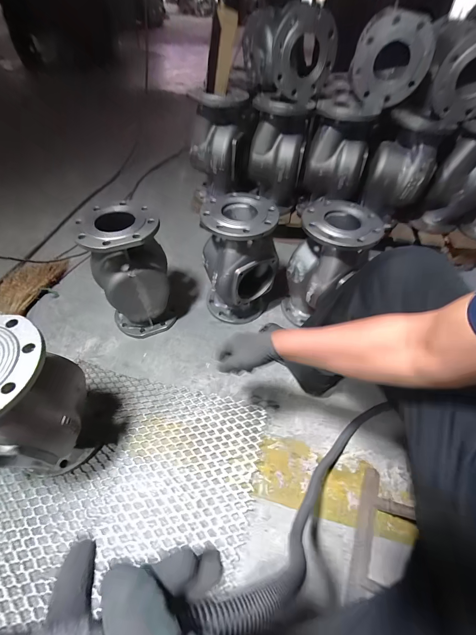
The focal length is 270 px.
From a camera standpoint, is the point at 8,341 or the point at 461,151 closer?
the point at 8,341

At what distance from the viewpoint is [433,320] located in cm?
31.4

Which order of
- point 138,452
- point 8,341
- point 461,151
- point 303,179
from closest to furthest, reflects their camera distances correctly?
point 8,341 < point 138,452 < point 461,151 < point 303,179

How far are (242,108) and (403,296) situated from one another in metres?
0.93

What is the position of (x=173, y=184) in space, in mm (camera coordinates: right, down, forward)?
(-422, -874, 1791)

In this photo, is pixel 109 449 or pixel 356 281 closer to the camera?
pixel 356 281

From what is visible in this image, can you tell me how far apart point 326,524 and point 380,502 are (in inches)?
5.19

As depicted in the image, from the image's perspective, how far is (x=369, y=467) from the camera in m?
0.70

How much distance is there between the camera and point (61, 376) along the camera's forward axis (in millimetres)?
570

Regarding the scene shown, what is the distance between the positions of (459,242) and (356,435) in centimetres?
90.1

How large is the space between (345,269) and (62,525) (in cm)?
89.8

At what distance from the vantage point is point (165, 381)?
2.670ft

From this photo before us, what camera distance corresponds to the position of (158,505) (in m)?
0.62

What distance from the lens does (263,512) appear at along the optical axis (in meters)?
0.62

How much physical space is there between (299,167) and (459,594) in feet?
3.93

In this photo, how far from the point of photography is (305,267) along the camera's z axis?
2.752 feet

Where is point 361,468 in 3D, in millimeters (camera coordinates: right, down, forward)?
(316, 387, 697)

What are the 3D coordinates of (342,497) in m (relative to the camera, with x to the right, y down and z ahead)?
(0.250, 0.431, 0.653)

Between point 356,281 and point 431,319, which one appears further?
point 356,281

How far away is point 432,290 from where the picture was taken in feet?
1.36

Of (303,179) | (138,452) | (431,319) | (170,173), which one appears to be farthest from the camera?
(170,173)

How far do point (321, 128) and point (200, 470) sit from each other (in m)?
1.13

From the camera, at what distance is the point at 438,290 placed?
1.353 ft
